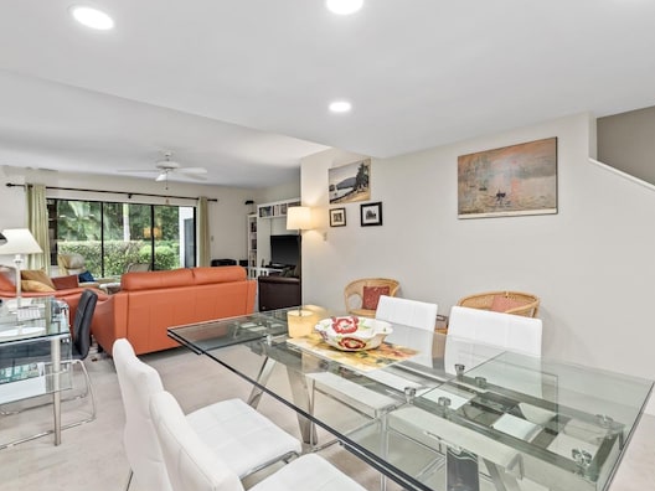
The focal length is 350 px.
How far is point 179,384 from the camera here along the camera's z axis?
2921 millimetres

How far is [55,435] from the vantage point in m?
2.08

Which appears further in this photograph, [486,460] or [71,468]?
[71,468]

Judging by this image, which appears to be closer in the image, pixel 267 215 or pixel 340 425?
pixel 340 425

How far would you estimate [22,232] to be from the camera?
3.09m

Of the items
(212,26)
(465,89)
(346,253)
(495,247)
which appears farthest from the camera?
(346,253)

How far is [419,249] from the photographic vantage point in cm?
399

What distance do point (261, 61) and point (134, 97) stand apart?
1066 millimetres

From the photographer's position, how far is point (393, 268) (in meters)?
4.24

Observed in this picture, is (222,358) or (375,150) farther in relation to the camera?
(375,150)

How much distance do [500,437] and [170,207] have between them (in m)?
7.80

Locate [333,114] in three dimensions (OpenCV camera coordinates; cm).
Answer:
(4, -105, 286)

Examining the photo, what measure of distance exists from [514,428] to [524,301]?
229 centimetres

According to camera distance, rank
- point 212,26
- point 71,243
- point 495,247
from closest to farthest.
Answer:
point 212,26
point 495,247
point 71,243

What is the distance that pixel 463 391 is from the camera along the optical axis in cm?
139

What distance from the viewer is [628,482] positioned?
1.85m

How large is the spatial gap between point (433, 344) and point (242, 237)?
7.18 metres

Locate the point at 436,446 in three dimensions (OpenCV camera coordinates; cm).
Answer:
(32, 60, 105)

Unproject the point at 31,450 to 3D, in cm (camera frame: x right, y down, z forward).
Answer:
(-173, 120, 200)

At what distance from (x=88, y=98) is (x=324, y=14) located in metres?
2.58

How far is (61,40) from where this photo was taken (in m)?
1.76

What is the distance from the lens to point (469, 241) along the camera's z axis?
3572mm

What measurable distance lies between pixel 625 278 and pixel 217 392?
10.7 feet
